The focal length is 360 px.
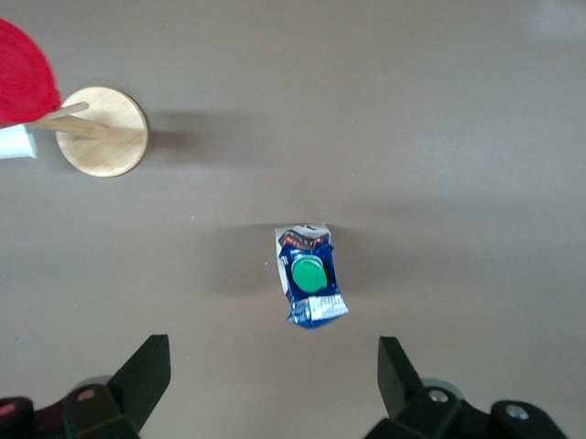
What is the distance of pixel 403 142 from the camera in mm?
520

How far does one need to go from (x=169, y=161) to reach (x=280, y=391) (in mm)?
397

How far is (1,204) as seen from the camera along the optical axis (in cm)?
50.9

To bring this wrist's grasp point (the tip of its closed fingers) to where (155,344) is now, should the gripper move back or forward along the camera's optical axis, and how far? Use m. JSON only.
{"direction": "back", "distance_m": 0.026}

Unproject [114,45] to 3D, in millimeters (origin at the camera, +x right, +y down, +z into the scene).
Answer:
(-250, -246, 486)

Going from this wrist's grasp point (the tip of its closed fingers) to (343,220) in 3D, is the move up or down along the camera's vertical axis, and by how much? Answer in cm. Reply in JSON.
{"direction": "up", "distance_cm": 6.6}

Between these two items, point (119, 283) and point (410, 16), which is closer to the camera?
point (410, 16)

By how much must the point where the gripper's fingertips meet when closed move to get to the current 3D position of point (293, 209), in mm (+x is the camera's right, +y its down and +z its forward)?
(7, -82, 363)

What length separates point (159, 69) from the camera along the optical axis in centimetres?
49.3

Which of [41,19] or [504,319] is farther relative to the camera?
[504,319]

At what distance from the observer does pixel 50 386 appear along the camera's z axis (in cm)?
54.9

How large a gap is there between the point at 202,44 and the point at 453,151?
39.2 centimetres

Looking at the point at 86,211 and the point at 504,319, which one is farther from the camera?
the point at 504,319

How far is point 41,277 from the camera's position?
1.725ft

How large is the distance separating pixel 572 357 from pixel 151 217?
0.708 metres

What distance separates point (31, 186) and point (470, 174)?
644 millimetres

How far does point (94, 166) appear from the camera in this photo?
496 millimetres

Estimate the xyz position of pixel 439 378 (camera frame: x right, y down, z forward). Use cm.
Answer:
(23.5, 25.3, 57.4)

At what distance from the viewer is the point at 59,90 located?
0.491 metres

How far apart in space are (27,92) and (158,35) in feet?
0.967

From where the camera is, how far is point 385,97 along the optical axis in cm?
51.1

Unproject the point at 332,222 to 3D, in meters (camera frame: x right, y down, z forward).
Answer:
(0.055, -0.001, 0.532)

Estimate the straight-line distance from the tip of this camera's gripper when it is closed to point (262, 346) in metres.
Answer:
0.414

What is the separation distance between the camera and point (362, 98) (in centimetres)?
50.9

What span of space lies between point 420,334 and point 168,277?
1.325 feet
